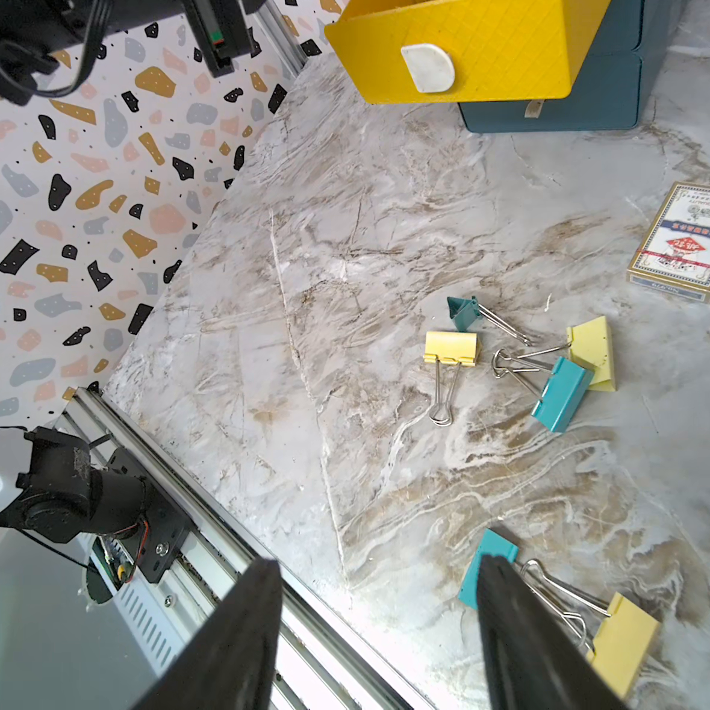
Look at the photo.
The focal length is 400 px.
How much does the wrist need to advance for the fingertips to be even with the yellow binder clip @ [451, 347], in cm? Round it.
27 cm

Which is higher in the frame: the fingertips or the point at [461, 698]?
The fingertips

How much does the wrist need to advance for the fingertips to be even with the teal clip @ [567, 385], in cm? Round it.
20 cm

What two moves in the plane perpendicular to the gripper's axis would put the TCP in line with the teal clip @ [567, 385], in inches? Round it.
Right: 5 in, down: 3 in

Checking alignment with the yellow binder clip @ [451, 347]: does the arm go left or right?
Right

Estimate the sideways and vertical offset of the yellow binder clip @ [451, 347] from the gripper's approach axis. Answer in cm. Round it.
Right: 6 cm, down: 8 cm

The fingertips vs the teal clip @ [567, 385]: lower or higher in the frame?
Lower

